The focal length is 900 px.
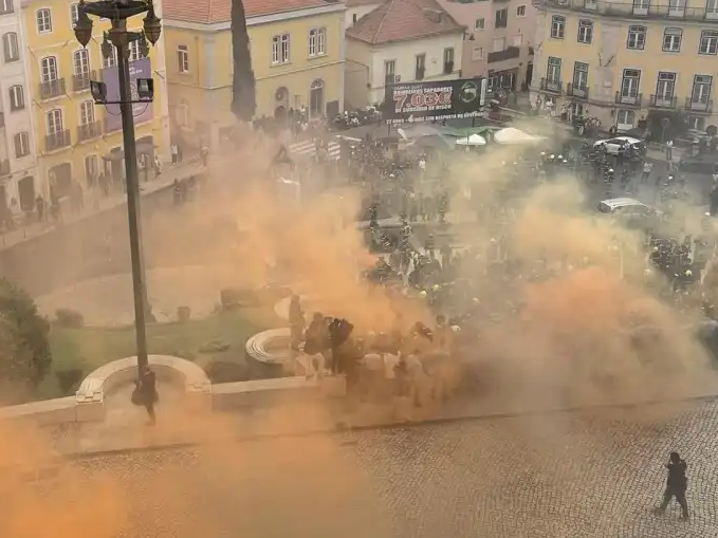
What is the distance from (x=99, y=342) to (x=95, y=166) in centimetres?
1289

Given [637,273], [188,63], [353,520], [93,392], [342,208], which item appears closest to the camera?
[353,520]

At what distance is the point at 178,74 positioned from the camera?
33.4 metres

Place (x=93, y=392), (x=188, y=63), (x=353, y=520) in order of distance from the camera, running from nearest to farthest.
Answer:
(x=353, y=520) → (x=93, y=392) → (x=188, y=63)

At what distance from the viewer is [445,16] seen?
4043 centimetres

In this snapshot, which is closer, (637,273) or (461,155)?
(637,273)

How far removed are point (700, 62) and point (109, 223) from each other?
77.2ft

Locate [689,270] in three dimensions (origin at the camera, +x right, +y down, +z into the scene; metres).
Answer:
(7.46, 0.02, 20.83)

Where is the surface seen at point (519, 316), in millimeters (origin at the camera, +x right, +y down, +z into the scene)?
(3279, 973, 18670)

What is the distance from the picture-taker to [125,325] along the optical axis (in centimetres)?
1901

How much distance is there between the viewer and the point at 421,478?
46.3 feet

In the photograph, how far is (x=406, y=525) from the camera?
1301cm

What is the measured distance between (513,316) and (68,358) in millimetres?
8922

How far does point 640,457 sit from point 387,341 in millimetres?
4830

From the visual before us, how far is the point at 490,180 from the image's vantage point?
2805 cm

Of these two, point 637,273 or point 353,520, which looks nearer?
point 353,520

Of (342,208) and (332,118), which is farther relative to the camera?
(332,118)

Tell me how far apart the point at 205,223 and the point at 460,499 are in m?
14.5

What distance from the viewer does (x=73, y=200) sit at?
1079 inches

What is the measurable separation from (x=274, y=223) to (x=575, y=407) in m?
11.2

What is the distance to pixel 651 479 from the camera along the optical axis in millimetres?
14284

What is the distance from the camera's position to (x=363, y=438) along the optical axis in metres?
15.1

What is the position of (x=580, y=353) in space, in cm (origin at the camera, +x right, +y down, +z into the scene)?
(422, 162, 1755)
